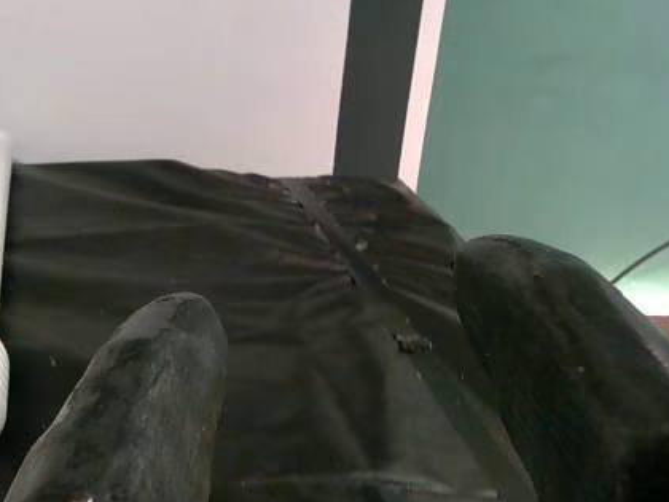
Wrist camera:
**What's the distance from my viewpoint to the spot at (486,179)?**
It's 29.3 in away.

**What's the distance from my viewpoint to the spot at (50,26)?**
It's 21.1 in away.

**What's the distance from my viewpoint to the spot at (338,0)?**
It's 23.5 in away.

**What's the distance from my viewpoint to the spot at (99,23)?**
It's 21.5 in away.

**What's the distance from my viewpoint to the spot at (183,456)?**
It's 2.7 in away.

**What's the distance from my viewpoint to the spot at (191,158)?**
It's 24.1 in away.

